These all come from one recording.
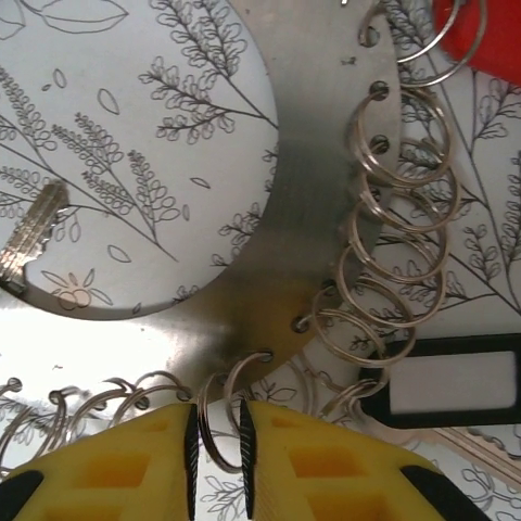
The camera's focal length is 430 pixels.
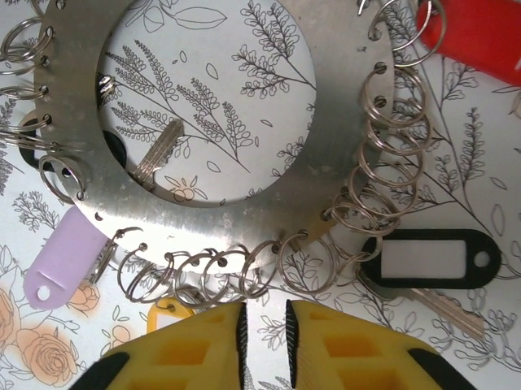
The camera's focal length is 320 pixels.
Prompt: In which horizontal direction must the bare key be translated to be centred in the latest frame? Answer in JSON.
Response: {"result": "left"}

